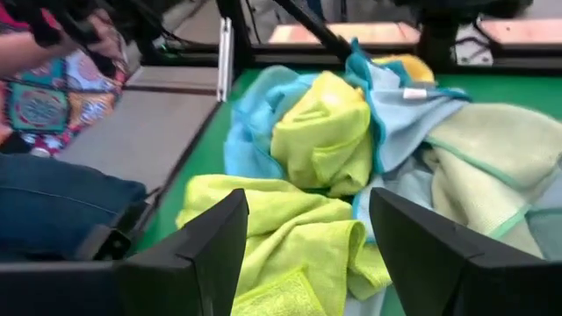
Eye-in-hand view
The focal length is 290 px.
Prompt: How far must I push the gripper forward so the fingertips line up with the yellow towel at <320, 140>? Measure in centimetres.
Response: 20.9 cm

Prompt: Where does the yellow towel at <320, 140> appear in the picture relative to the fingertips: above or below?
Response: above

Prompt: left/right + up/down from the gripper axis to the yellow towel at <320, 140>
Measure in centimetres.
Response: right: 3.3 cm and down: 3.7 cm

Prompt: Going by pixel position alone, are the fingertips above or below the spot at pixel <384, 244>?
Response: above

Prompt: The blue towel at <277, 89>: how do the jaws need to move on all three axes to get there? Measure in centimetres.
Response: left: 1.6 cm, up: 0.7 cm and forward: 30.7 cm

